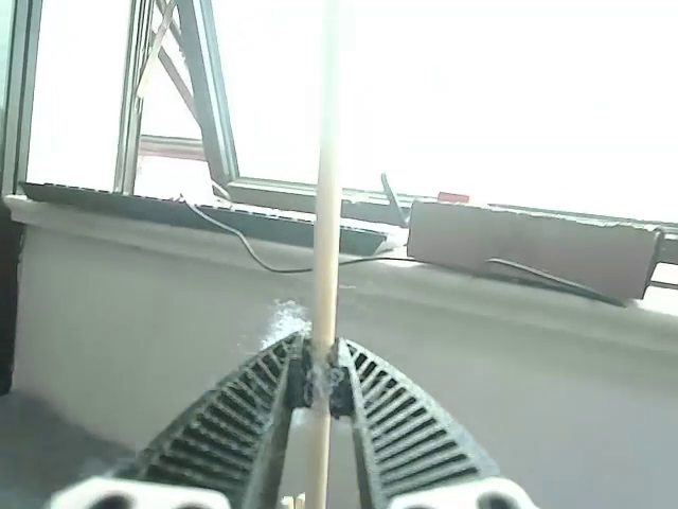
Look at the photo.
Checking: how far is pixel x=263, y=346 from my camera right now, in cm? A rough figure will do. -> 49
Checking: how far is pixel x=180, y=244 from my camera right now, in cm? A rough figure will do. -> 48
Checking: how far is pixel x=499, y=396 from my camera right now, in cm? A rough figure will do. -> 41
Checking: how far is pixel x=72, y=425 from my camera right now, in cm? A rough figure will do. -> 58
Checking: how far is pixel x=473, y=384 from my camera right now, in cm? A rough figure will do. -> 41
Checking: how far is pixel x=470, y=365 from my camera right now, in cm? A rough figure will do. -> 41
